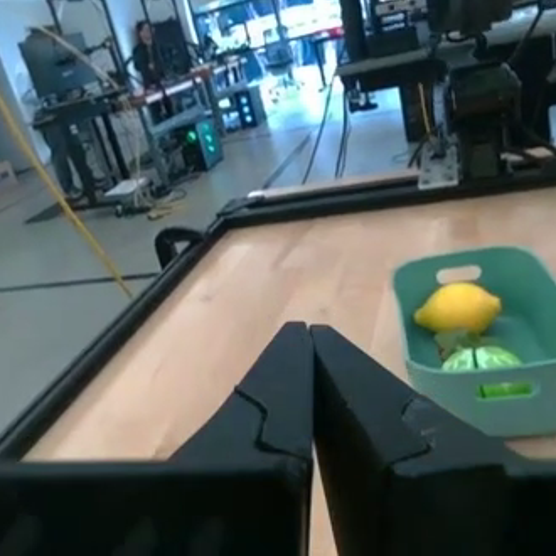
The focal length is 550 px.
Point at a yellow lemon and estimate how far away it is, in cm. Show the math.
Location: (459, 309)
Edges: (424, 306), (501, 309)
Size in pixels = √((501 - 424)² + (309 - 306)²) = 77 px
True size ≈ 5.5 cm
Distance = focal length × true size / size in pixels = 550 × 5.5 / 77 = 39.3 cm
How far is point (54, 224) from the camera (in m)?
4.35
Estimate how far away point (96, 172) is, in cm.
425.5
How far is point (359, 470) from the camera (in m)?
0.07
